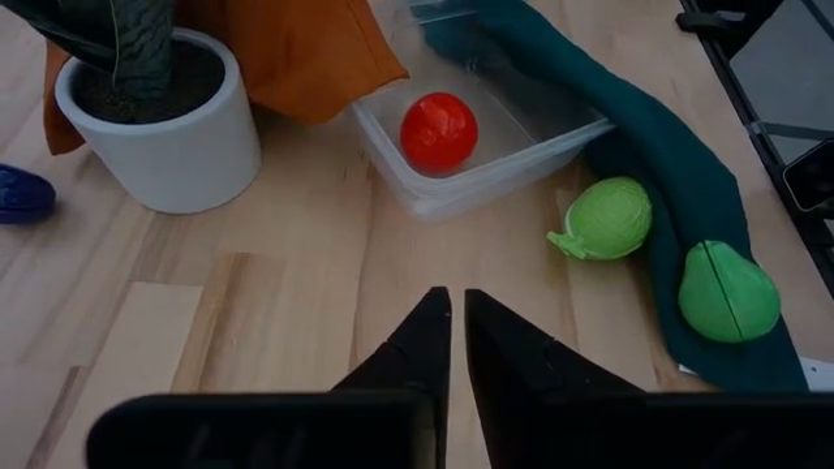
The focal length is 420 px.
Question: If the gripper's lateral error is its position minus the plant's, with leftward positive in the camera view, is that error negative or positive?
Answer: negative

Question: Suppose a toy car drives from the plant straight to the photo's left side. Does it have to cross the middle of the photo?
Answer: no

